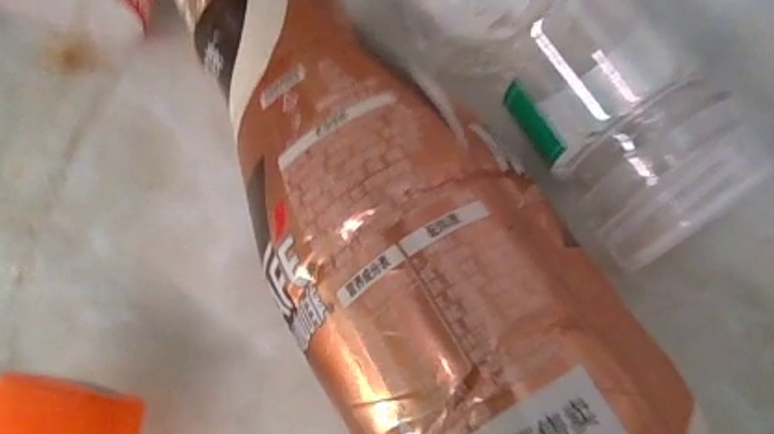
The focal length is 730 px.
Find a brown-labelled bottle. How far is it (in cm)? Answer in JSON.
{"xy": [440, 353], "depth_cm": 11.6}
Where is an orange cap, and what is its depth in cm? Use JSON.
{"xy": [52, 429], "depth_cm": 14.0}
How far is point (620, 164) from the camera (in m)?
0.15
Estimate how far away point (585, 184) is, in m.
0.15
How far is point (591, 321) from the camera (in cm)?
12.2
